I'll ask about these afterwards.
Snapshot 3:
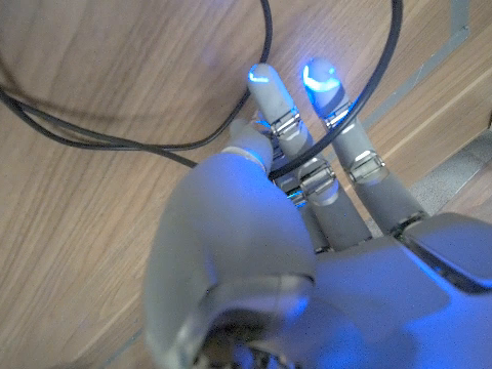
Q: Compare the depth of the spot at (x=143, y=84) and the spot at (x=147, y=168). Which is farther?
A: spot at (x=147, y=168)
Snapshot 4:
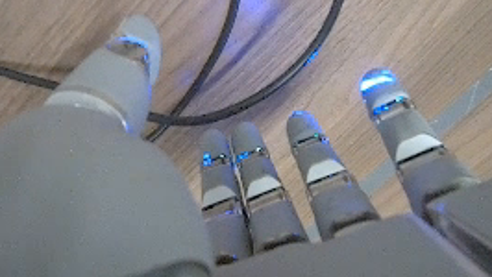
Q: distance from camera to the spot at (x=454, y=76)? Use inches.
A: 11.8
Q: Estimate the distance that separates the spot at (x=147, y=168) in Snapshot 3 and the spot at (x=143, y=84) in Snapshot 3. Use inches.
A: 2.7
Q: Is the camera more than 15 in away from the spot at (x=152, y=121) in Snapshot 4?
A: no
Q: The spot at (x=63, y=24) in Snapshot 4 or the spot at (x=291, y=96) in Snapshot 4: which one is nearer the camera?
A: spot at (x=63, y=24) in Snapshot 4
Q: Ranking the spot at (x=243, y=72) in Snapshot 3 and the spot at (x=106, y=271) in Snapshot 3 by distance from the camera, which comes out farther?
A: spot at (x=106, y=271) in Snapshot 3
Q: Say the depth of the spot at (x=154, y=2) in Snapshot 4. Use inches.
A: 7.7
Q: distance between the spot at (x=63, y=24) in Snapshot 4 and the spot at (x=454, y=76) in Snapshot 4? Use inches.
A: 9.9
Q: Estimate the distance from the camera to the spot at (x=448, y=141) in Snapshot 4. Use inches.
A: 13.1
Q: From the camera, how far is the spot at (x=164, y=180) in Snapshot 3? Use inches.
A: 8.8
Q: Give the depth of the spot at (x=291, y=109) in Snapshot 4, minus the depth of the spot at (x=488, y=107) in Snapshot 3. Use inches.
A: -2.4
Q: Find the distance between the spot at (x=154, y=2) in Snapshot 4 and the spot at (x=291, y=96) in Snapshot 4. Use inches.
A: 4.0
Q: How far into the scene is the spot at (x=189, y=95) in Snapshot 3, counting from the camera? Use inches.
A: 7.1
